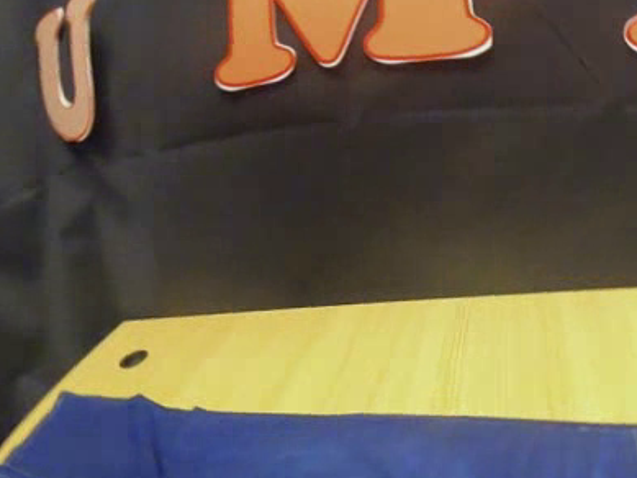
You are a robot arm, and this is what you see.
<question>What's the spatial distance between point x=469, y=162 and point x=564, y=144? In millimeters, please. A rough figure will do.</question>
<answer>108 mm</answer>
<question>What's the spatial distance between point x=251, y=455 and point x=200, y=475? In millimeters, please. A rough figure will do.</question>
<answer>57 mm</answer>
<question>What's the spatial distance between point x=382, y=414 and point x=328, y=316? In millimeters, please. A rough figure will do.</question>
<answer>260 mm</answer>
